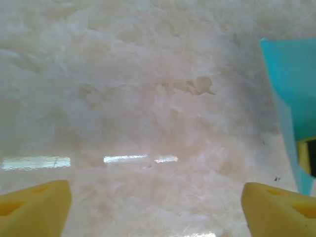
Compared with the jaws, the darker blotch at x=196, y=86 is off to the right.
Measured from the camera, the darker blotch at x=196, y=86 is 261 millimetres away.
